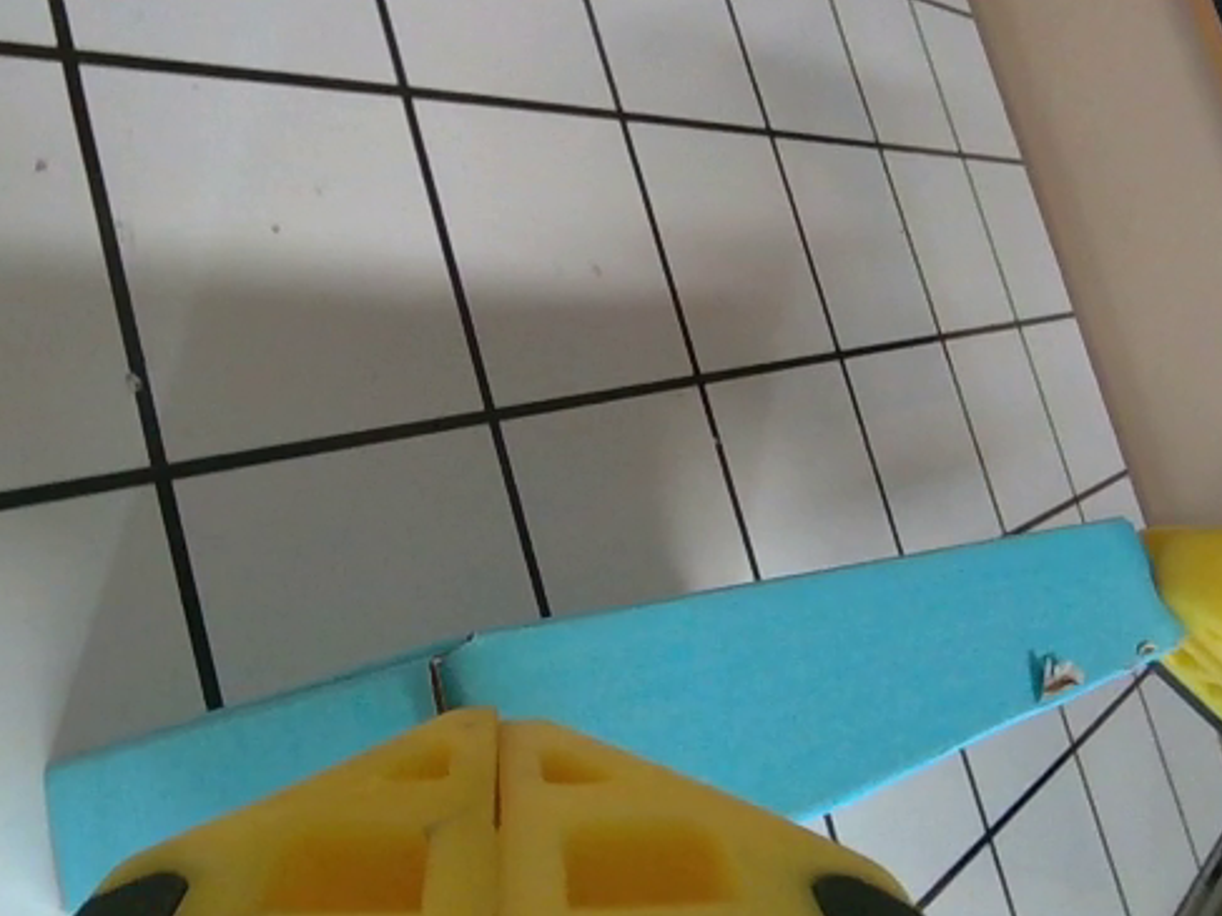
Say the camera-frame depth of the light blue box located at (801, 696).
141mm.
